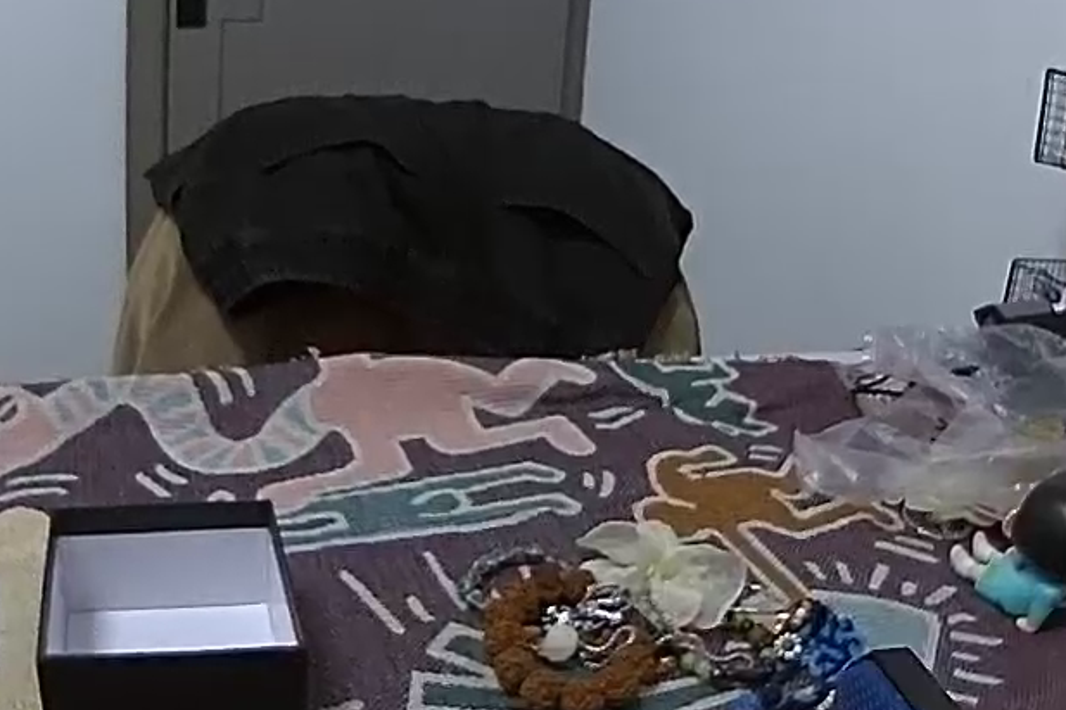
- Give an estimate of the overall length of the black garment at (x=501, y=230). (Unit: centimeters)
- ~48.6 centimeters
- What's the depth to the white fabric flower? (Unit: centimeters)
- ~51.1 centimeters
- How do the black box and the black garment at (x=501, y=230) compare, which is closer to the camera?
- the black box
